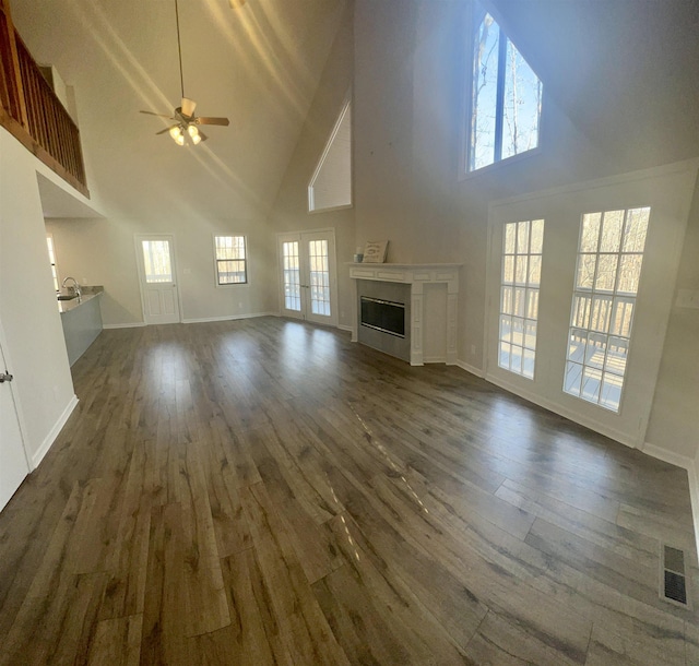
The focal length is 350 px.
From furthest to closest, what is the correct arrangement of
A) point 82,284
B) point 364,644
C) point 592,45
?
point 82,284 → point 592,45 → point 364,644

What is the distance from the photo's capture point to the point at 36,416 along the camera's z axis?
9.00ft

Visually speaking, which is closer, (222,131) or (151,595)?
(151,595)

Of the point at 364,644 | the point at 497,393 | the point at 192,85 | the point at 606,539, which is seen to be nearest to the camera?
the point at 364,644

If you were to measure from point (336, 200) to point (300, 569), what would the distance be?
699cm

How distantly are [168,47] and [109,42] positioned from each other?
813 mm

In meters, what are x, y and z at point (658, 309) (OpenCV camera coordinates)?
(2.22, -0.17, 2.49)

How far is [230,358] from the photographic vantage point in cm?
538

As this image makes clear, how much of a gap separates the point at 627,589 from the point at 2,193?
4.43 metres

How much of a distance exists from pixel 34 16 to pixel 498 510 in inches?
309

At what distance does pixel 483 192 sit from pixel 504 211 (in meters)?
0.45

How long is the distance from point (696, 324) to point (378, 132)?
4779 millimetres

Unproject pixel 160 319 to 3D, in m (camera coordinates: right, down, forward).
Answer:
(-4.61, -0.33, 8.44)

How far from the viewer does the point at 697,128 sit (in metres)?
2.16

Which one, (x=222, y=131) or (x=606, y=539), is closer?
(x=606, y=539)

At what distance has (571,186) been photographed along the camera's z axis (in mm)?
2971

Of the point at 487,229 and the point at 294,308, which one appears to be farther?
the point at 294,308

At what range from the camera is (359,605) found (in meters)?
1.52

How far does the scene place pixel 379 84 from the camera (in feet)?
17.3

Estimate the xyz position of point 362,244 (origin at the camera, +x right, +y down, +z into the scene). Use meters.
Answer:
(0.22, -1.59, 6.20)

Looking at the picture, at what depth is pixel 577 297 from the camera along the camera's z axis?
3062mm

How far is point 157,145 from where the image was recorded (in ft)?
21.9

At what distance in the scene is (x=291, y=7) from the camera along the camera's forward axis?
5.26 m
